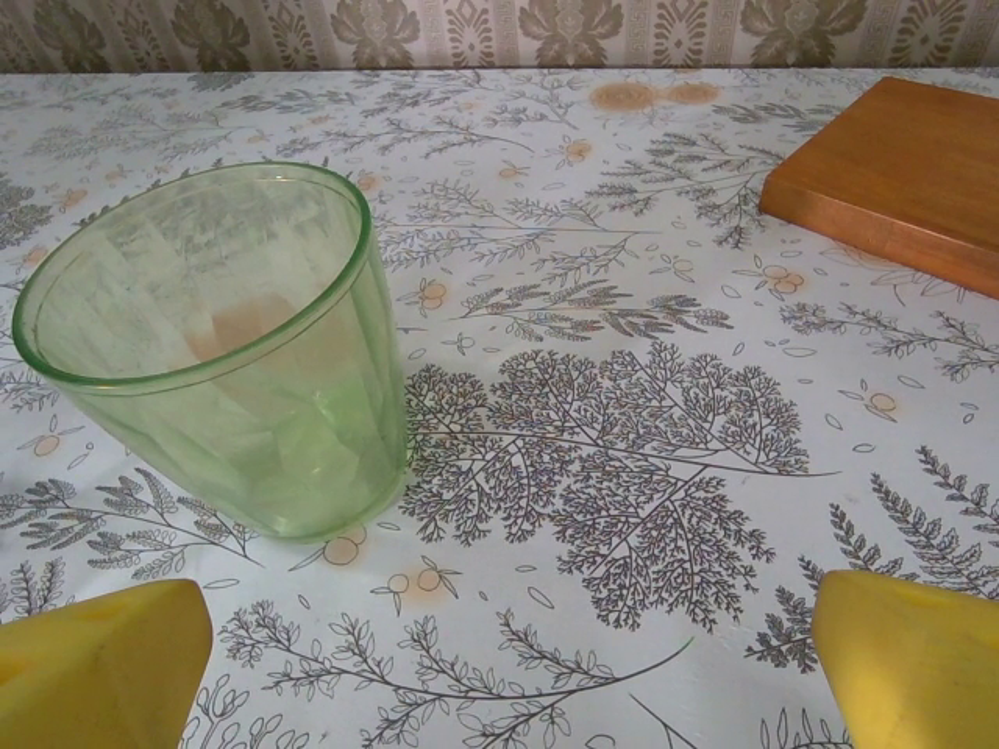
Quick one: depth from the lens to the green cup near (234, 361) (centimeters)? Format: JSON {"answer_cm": 11.8}
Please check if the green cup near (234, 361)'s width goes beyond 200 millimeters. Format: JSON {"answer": false}
